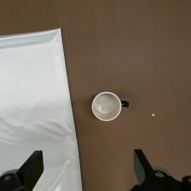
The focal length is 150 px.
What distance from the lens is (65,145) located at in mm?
588

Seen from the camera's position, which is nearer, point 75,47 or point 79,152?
point 75,47

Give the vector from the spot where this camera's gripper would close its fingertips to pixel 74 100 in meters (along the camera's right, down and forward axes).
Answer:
(-0.070, -0.040, 0.411)

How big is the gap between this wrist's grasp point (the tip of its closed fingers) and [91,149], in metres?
0.455

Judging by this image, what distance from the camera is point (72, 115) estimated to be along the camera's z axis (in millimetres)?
578

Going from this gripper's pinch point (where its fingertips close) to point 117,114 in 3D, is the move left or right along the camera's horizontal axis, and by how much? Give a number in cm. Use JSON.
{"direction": "right", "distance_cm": 7.9}

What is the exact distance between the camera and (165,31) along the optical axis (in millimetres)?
547

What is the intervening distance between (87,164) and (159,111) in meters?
0.345

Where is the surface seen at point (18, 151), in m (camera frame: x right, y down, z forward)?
(-0.295, 0.216, 0.592)

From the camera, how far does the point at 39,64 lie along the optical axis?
22.00 inches

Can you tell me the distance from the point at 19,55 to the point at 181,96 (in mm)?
614

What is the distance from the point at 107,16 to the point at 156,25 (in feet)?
0.591

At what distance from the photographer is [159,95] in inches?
22.50

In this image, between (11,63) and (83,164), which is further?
(83,164)

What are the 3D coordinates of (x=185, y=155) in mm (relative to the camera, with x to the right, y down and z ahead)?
(355, 237, 595)

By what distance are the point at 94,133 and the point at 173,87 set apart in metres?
0.344

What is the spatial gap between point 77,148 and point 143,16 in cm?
54.4

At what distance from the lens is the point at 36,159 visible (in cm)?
13.4

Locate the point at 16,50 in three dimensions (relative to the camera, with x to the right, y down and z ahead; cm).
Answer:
(-28.1, -16.1, 55.3)

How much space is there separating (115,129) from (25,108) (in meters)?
0.346

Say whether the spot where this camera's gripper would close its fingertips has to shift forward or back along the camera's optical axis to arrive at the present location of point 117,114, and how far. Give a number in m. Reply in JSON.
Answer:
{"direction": "forward", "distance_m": 0.337}

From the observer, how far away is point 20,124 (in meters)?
0.581

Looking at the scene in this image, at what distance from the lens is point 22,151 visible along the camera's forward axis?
592 mm

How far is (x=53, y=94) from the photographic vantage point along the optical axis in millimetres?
570
